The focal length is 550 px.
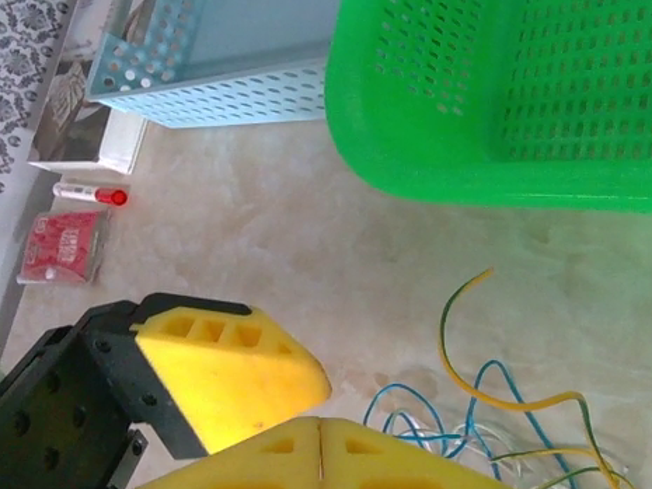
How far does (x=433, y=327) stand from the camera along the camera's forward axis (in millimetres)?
301

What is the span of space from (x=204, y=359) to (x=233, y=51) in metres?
0.372

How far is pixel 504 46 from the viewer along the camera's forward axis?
309 mm

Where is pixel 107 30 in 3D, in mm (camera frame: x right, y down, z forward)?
(-188, -184, 465)

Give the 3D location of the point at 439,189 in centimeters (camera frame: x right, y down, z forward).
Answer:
(4.3, -2.1, 20.9)

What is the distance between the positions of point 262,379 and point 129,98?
1.038 ft

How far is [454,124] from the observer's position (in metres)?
0.294

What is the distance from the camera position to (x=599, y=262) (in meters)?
0.257

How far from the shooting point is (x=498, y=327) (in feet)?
0.915

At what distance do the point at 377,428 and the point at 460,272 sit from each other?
0.318ft

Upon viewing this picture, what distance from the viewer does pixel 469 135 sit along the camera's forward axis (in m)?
0.298

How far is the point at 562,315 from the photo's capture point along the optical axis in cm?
26.1

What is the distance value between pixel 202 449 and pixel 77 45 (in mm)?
561

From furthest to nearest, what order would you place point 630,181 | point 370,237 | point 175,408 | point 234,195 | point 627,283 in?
point 234,195
point 370,237
point 627,283
point 175,408
point 630,181

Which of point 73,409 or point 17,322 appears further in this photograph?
point 17,322

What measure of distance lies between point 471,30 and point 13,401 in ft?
0.912

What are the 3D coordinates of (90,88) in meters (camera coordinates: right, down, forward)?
(-0.197, -0.130, 0.453)

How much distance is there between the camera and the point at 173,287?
454 millimetres

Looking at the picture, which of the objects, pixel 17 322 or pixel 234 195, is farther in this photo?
pixel 17 322

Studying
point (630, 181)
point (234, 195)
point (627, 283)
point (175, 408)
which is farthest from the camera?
point (234, 195)

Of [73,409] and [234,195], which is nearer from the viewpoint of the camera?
[73,409]

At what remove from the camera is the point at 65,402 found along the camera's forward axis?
0.555 ft

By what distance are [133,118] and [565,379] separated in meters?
0.448
